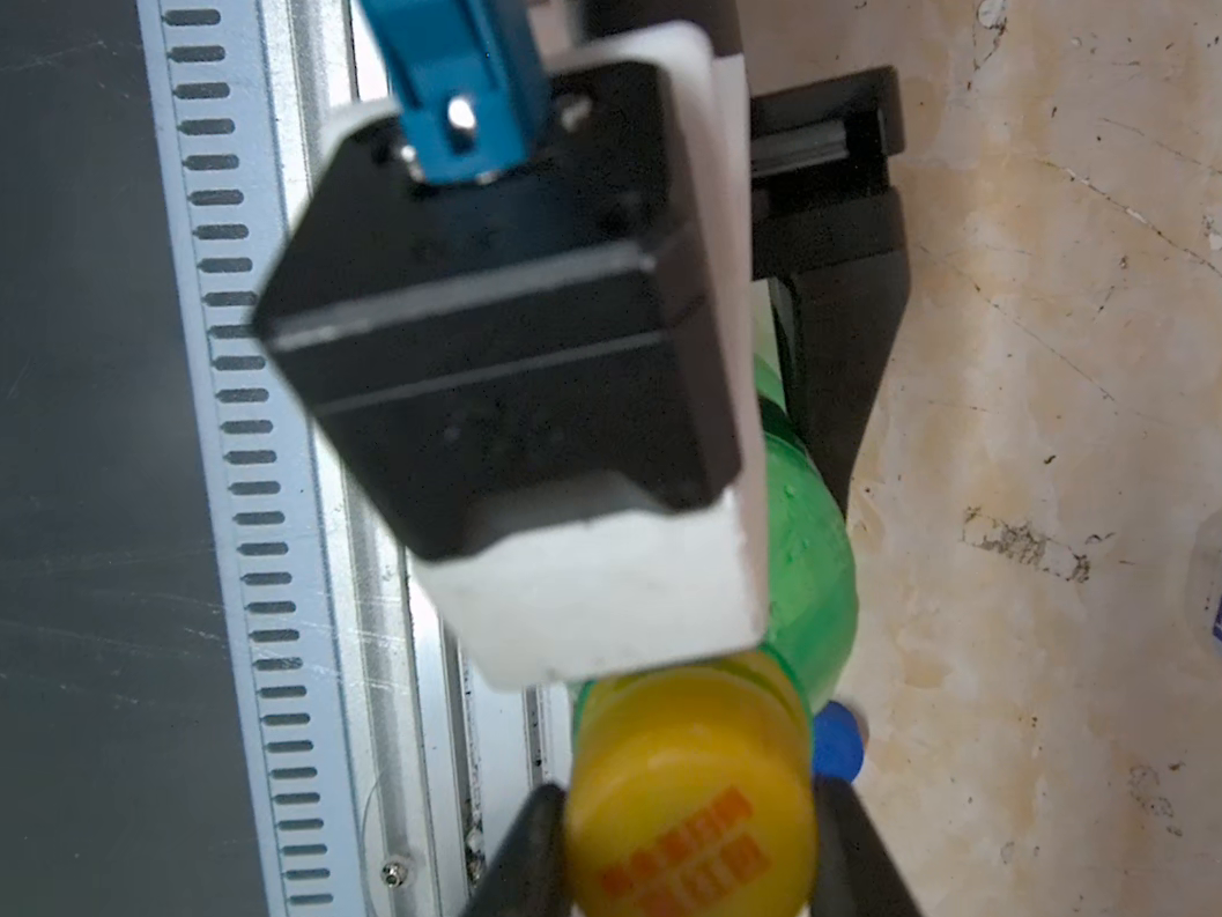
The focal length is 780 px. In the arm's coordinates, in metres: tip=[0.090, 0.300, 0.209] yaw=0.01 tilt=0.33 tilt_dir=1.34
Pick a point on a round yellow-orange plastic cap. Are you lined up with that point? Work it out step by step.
Round yellow-orange plastic cap: pixel (687, 825)
Spot straight below the gripper: (697, 839)
Gap right in the picture ≈ -0.003 m
Gap up in the picture ≈ 0.011 m
Picture right, in the arm's axes = (cos(yaw), sin(yaw)) = (cos(0.01), sin(0.01)) = (1.000, 0.010)
Picture up, in the arm's axes = (-sin(yaw), cos(yaw)) = (-0.010, 1.000)
Move = gap right × picture right + gap up × picture up = -0.003 × (1.000, 0.010) + 0.011 × (-0.010, 1.000) = (-0.003, 0.011) m
New position = tip + move = (0.090, 0.300) + (-0.003, 0.011) = (0.087, 0.311) m
Length of the move = √((-0.003)² + 0.011²) = 0.011 m
Lined up (within 0.02 m)? 0.011 < 0.02, so yes
